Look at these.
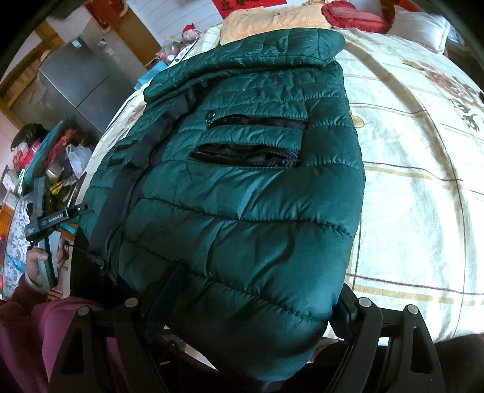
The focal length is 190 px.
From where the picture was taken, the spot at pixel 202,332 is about 9 centimetres away.
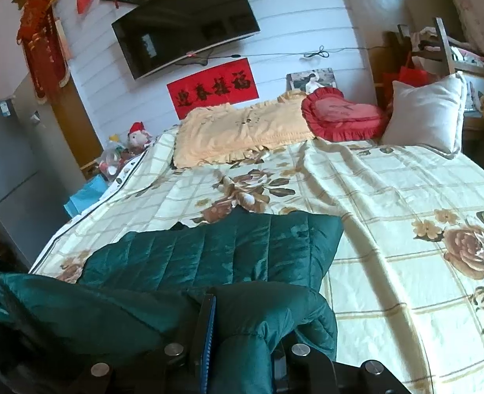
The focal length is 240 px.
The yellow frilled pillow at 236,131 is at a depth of 107 centimetres.
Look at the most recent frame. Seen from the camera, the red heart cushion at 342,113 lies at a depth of 92 centimetres.
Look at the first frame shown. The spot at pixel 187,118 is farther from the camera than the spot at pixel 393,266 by 12 centimetres.
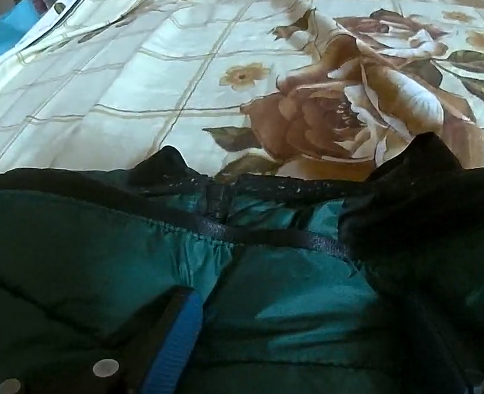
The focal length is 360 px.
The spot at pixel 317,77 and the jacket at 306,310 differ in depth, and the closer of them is the jacket at 306,310.
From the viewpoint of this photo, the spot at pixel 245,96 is 28 centimetres away.
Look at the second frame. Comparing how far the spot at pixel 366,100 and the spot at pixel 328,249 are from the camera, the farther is the spot at pixel 366,100.
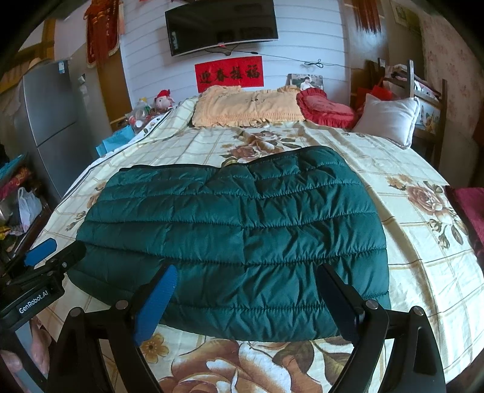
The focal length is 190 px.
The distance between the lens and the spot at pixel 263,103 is 94 centimetres.
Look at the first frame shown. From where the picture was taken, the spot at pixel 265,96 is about 18 centimetres away.
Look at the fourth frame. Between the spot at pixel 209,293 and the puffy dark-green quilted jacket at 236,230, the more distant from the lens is the puffy dark-green quilted jacket at 236,230.
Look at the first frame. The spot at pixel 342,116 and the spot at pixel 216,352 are 19 centimetres apart.
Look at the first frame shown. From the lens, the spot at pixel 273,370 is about 7 centimetres away.
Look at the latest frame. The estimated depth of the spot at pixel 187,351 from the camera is 17 centimetres.
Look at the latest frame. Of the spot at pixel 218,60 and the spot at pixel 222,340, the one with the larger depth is the spot at pixel 218,60.
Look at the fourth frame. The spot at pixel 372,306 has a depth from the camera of 6 centimetres.
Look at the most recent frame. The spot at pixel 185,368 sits 15 centimetres from the camera.
